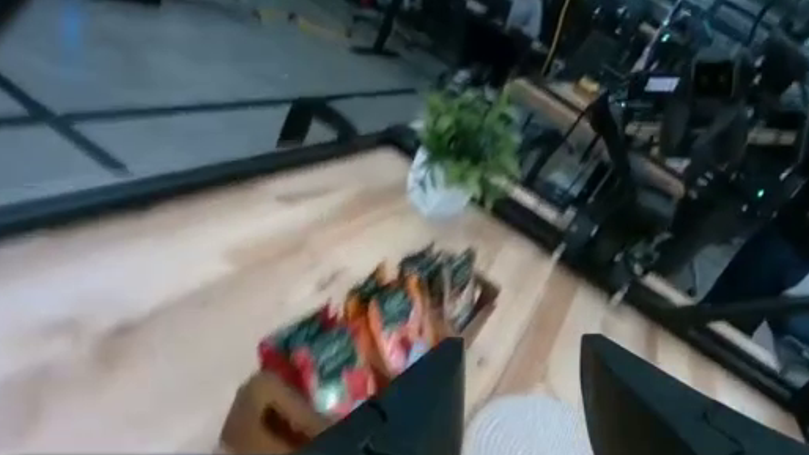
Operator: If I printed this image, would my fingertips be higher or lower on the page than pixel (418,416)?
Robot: higher
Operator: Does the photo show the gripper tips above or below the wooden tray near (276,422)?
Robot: above
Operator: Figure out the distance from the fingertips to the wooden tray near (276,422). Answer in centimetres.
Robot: 22 centimetres
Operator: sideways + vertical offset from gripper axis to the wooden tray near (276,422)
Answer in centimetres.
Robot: 12 centimetres left, 12 centimetres down
